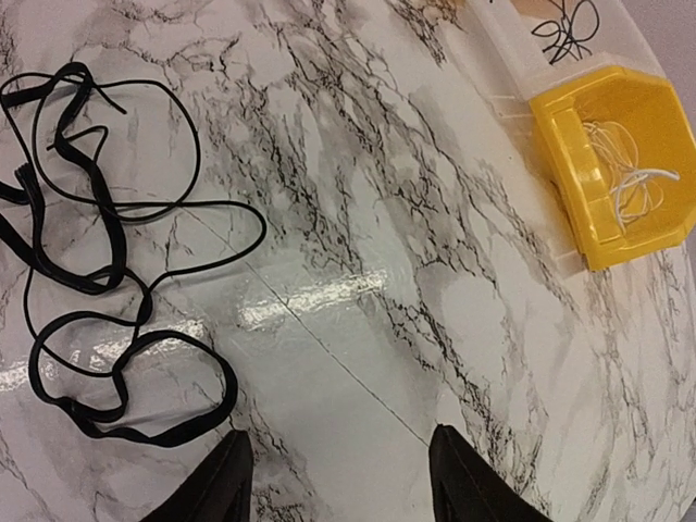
For the white bin at (508, 21) to line up with the gripper, a person would need to move it in this view to the left.
The white bin at (508, 21), compared to the yellow bin at (636, 100), appears on the left side in the image.
Looking at the image, the white bin at (508, 21) is positioned relative to the yellow bin at (636, 100) in this vertical direction: up.
